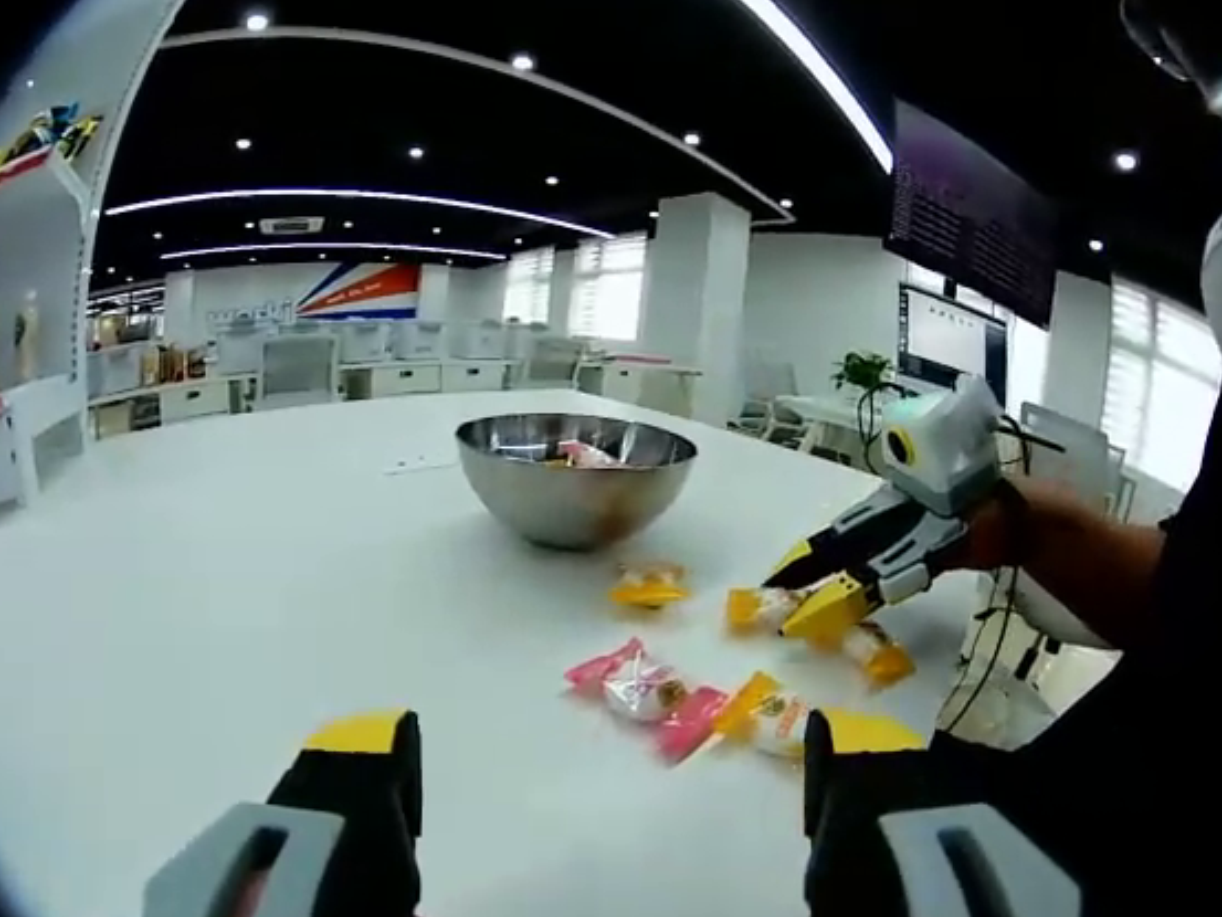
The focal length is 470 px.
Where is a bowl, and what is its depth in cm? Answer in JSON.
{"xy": [557, 507], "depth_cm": 31.1}
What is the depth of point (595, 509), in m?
0.314
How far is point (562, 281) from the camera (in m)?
5.938
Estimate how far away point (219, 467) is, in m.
0.471
